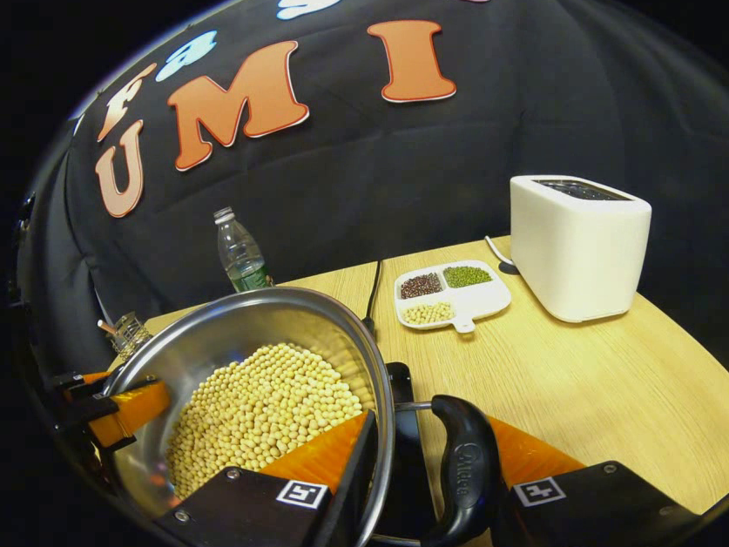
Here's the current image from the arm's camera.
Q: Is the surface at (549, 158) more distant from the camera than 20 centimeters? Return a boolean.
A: True
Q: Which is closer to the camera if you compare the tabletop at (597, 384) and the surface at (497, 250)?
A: I'd say the tabletop at (597, 384).
